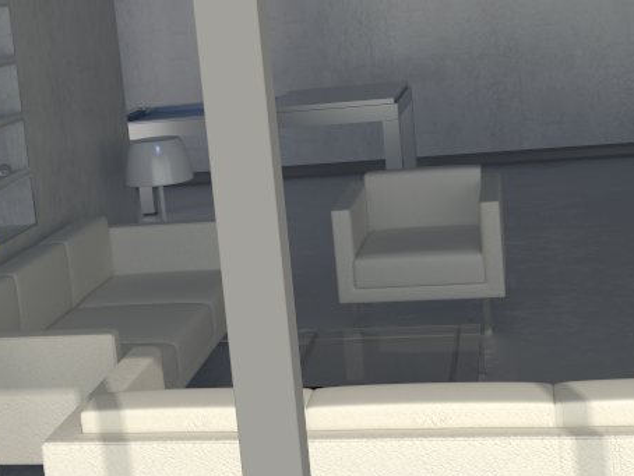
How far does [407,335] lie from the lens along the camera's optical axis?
5.06m

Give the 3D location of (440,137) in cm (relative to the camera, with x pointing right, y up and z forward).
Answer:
(101, 83, 1024)

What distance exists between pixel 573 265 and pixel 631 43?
370 centimetres

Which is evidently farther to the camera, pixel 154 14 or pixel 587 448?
pixel 154 14

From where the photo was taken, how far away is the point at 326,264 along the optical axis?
7.26m

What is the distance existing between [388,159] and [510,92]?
8.25 ft

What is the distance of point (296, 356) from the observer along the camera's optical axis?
1.01 metres

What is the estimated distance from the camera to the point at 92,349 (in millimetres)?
3954

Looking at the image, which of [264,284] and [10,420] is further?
[10,420]

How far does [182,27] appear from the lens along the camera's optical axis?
34.0 feet

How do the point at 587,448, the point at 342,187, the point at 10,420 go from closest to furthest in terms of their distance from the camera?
the point at 587,448, the point at 10,420, the point at 342,187

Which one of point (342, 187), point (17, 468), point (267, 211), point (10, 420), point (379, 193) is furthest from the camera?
point (342, 187)

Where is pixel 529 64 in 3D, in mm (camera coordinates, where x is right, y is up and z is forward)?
(1691, 1384, 10006)

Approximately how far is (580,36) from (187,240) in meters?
5.22

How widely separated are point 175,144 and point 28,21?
3.33 feet

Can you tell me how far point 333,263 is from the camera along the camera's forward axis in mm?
7279

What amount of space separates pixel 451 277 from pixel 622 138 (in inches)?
191

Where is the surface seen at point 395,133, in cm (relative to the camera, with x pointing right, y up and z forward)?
(49, 66, 787)

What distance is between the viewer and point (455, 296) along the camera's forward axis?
567 centimetres

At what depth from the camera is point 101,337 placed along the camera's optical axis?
12.9 feet

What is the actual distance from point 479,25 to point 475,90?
0.52m

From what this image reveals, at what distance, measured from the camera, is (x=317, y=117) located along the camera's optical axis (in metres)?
7.92

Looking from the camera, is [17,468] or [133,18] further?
[133,18]
